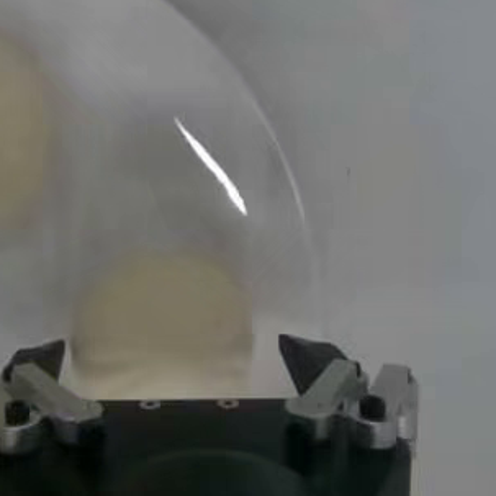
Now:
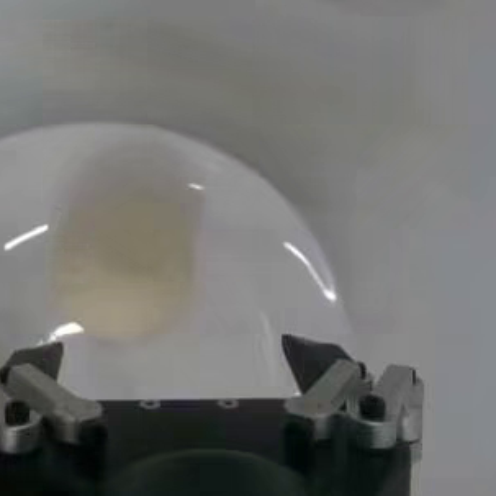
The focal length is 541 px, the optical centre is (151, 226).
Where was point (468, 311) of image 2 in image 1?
[444, 151]
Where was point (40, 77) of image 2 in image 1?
out of view
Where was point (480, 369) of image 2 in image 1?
[469, 222]
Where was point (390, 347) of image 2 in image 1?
[353, 209]
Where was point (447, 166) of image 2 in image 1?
out of view
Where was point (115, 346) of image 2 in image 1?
out of view
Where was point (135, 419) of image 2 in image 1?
on the gripper
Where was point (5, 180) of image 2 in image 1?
out of view
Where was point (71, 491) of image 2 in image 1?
on the gripper
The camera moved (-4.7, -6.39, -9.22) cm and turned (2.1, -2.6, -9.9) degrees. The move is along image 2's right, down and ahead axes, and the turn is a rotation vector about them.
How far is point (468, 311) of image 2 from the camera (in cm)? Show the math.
In image 1: (444, 151)
Lens distortion: small
Without the rotation = (444, 151) rotated by (-2.1, 2.6, 9.9) degrees = (483, 224)
Shift in y = 224 − 311 = -87 px
Pixels from centre = 224 − 226 = -2 px
Depth = (focal length × move down − pixels from centre × move ahead) ÷ shift = (541 × (-6.39) − (-2) × (-9.22)) ÷ (-87) = (-3456.99 − 18.44) ÷ (-87) = -3475.43 ÷ (-87) = 39.9 cm
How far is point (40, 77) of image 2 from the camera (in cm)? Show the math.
In image 1: out of view, so can't triangulate
Depth by eye ≈ 30.4 cm
